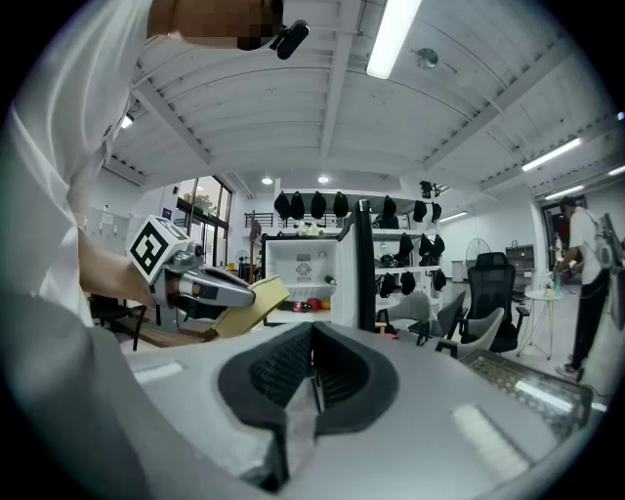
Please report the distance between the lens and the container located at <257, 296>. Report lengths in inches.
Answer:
8.2in
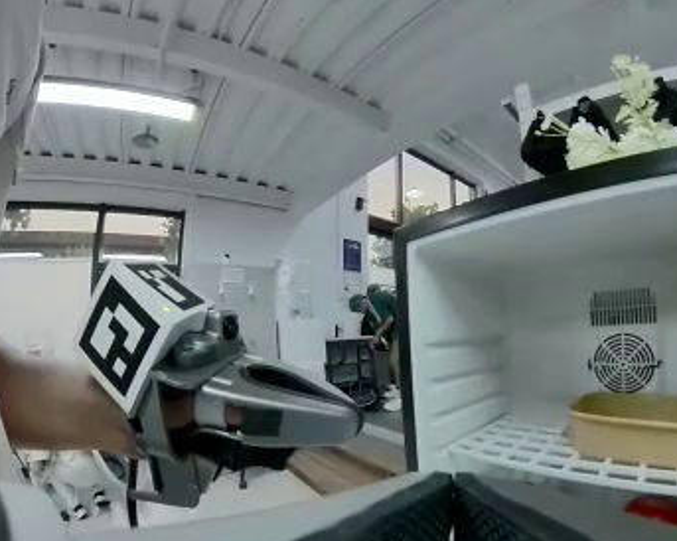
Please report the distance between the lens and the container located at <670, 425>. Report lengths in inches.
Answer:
4.8in
